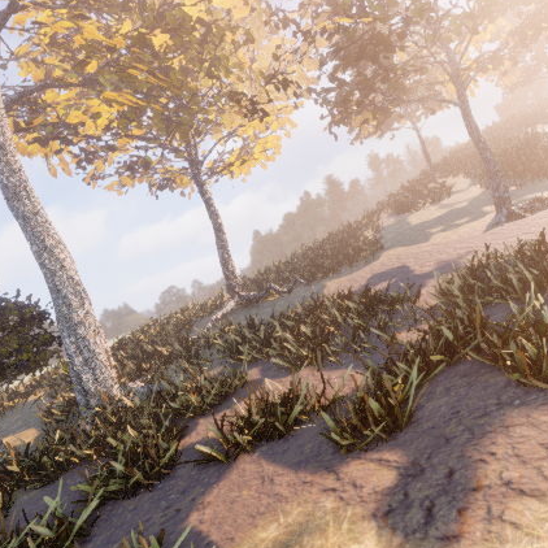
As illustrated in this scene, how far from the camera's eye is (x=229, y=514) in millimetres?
6892

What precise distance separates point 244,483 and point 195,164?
19407mm

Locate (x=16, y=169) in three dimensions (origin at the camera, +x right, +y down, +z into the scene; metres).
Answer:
(-8.80, -3.63, 15.72)

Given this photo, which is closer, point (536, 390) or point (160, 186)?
point (536, 390)

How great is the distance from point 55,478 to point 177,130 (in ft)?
51.3

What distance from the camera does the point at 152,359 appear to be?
18802 millimetres

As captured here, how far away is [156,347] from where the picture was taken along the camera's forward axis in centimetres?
2018

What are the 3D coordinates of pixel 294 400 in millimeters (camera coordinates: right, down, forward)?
(489, 2748, 9029)

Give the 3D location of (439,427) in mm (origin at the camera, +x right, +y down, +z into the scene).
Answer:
(2766, 2555, 6594)

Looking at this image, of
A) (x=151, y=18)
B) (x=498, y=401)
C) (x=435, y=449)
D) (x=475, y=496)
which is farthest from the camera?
(x=151, y=18)

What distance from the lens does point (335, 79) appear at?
783 inches

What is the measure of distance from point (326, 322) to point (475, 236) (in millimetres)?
9774

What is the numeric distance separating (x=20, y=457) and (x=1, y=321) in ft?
15.7

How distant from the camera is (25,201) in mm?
15591

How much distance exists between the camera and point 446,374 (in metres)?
8.17

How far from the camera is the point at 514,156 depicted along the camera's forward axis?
2968 centimetres

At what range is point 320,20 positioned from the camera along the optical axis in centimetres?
2041

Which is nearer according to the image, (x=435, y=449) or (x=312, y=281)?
(x=435, y=449)

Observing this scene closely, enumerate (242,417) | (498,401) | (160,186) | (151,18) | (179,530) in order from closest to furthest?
(498,401), (179,530), (242,417), (151,18), (160,186)

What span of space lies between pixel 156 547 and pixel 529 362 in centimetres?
645

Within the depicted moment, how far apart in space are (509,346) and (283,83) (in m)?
18.7

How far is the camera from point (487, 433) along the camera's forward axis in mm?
5968
